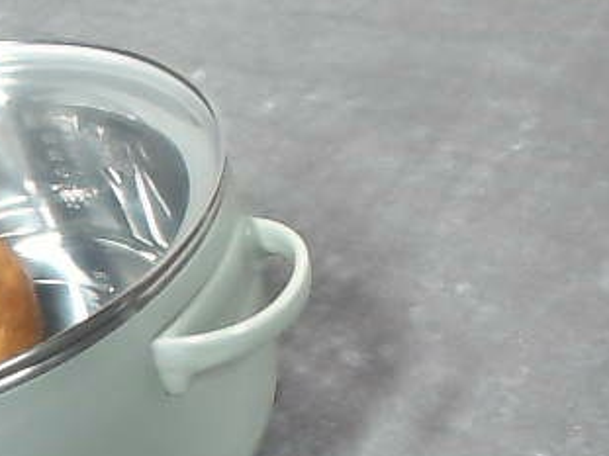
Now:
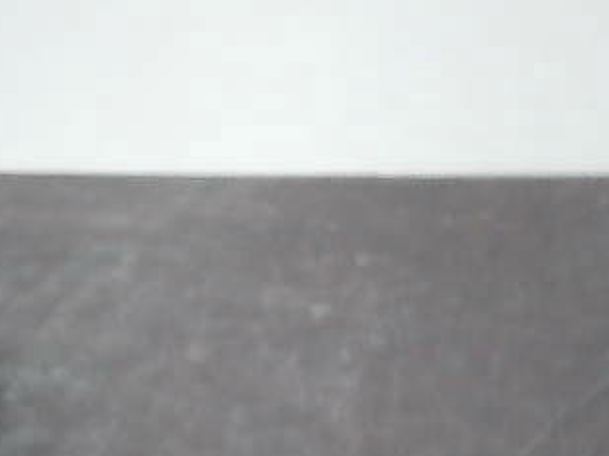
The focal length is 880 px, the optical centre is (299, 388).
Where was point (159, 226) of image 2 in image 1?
[561, 75]
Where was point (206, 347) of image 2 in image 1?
out of view
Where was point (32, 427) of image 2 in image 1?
[441, 361]
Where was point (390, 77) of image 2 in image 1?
out of view
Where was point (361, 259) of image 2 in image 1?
out of view
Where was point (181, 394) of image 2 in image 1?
[598, 340]
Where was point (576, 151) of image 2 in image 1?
out of view
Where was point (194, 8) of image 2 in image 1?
out of view
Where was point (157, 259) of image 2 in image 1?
[562, 129]
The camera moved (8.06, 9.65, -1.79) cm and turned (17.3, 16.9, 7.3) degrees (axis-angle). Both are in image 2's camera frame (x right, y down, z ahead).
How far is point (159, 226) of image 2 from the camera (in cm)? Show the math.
Match in image 1: (561, 75)
Lens distortion: small
Without the rotation = (561, 75) rotated by (-17.3, -16.9, -7.3) degrees = (264, 348)
Parallax in y = 348 - 226 = 122 px
Pixels from centre = 348 - 388 = -40 px
Depth = (focal length · move down - pixels from centre · move ahead) / parallax = (880 · 9.65 - (-40) · (-1.79)) / 122 = (8492 - 71.6) / 122 = 8420.4 / 122 = 69.0 cm
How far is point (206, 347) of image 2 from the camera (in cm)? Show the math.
Match in image 1: out of view, so can't triangulate
Estimated depth ≈ 50.4 cm
